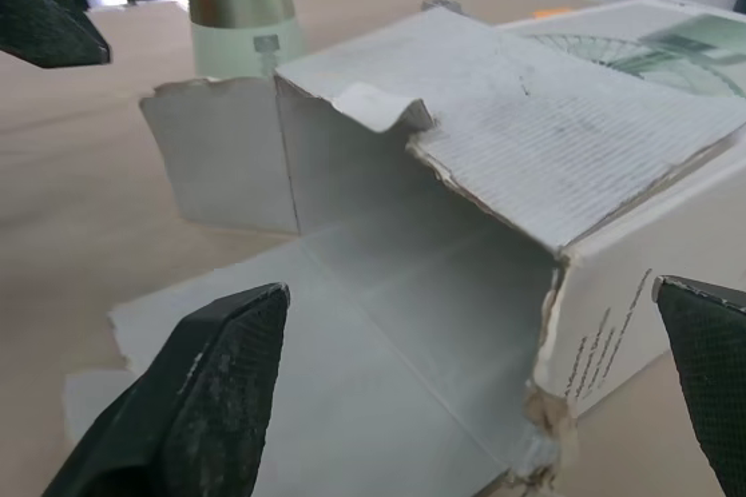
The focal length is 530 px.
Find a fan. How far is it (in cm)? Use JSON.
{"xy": [661, 66], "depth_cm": 21.1}
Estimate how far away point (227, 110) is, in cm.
21.1
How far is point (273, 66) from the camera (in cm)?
32.0
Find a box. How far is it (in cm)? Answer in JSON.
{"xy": [391, 361], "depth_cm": 19.5}
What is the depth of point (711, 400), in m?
0.081
